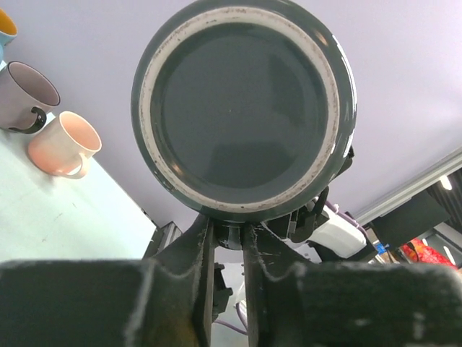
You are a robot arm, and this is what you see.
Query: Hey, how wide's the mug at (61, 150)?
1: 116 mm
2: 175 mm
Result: 1
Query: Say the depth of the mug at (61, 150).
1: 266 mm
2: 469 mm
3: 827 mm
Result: 2
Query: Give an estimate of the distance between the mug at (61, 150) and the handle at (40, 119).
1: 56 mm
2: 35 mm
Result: 1
